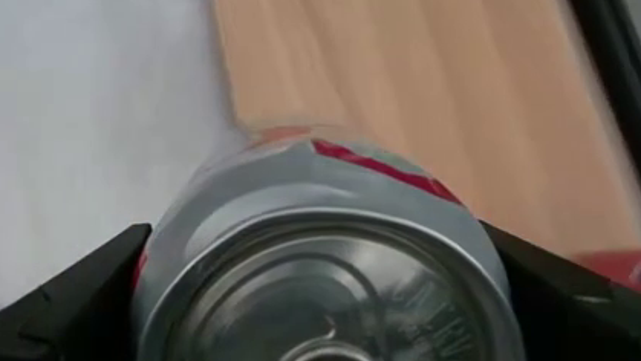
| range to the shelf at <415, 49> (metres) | 0.29 |
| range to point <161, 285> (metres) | 0.07 |
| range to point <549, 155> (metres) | 0.29 |
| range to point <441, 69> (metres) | 0.29 |
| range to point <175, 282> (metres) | 0.07 |
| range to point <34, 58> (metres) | 0.30 |
